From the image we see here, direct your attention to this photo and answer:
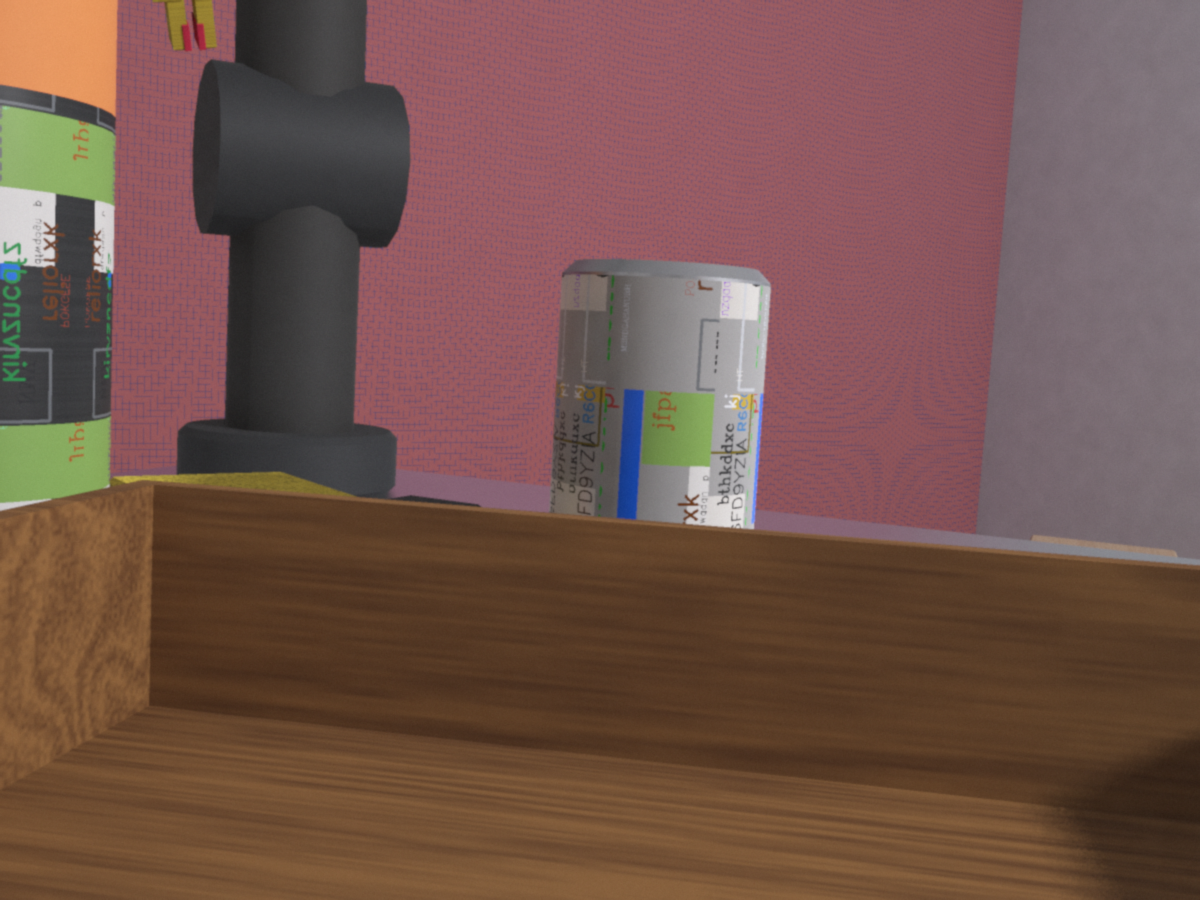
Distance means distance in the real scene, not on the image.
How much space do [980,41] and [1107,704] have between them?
4.08 m

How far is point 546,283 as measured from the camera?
3.18 meters

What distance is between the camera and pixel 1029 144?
157.72 inches

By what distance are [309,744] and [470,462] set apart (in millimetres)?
2857

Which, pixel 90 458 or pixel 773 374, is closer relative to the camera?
pixel 90 458

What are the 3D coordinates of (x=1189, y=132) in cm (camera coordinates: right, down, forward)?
(171.2, -92.2, 353.9)

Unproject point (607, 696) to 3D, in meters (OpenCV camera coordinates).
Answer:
(0.002, 0.057, 0.281)

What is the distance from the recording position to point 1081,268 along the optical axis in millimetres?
3844

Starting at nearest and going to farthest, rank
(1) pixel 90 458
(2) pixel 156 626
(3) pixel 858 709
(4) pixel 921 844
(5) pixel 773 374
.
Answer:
(4) pixel 921 844
(3) pixel 858 709
(2) pixel 156 626
(1) pixel 90 458
(5) pixel 773 374

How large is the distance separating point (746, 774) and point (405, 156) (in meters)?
0.47

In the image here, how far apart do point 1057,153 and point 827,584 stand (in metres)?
4.03

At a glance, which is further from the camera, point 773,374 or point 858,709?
point 773,374

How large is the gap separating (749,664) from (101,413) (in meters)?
0.21

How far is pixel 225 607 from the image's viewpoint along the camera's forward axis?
0.963 feet

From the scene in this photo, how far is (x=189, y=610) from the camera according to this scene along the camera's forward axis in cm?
29.5

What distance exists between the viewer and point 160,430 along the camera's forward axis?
8.861 feet

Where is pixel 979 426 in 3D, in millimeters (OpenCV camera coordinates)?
(1292, -80, 4150)

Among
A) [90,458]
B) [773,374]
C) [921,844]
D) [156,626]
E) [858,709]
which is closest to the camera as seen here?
[921,844]

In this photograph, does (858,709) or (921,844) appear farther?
(858,709)

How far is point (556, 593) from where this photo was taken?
28.0cm

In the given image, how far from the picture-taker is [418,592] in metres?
0.29

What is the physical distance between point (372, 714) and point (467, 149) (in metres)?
2.86

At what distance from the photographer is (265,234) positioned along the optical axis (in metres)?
0.65
